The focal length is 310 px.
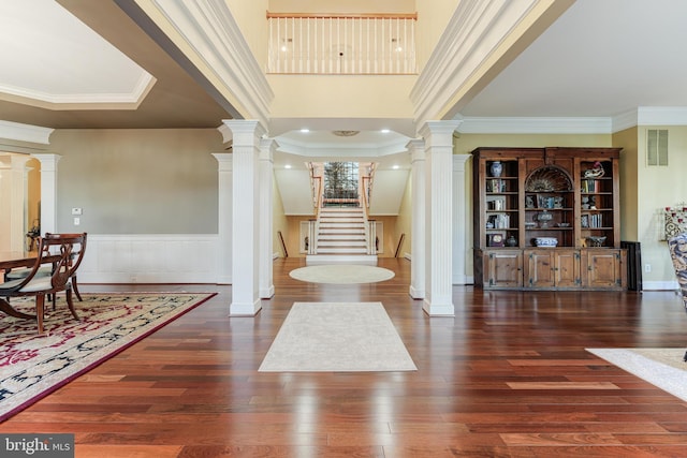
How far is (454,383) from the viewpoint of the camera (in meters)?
2.21

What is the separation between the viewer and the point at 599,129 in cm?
554

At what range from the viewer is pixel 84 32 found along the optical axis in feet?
10.0

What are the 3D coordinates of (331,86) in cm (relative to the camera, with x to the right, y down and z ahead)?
(-17, -198, 427)

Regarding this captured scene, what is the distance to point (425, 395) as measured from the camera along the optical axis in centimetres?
206

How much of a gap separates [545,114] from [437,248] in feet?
11.5

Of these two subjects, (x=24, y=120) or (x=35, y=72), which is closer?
(x=35, y=72)

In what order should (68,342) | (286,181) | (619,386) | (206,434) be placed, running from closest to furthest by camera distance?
(206,434)
(619,386)
(68,342)
(286,181)

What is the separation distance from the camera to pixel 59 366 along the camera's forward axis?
2.41m

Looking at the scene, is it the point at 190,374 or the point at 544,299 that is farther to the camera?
the point at 544,299

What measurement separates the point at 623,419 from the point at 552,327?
1.71 metres

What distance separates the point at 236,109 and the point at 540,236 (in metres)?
5.49

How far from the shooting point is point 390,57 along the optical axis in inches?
172

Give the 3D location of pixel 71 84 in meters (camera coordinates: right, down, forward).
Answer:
(-3.69, -1.96, 4.18)

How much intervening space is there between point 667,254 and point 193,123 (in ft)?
27.1

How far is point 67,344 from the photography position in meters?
2.82

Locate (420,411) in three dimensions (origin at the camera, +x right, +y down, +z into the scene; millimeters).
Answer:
(470, 1117, 1887)

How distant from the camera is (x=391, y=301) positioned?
450 centimetres

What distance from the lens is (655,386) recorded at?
2176mm

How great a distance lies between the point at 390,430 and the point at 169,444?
3.85 feet

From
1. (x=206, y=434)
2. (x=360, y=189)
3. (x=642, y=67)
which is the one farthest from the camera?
(x=360, y=189)

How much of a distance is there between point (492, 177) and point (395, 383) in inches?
175

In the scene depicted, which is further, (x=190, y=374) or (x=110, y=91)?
(x=110, y=91)
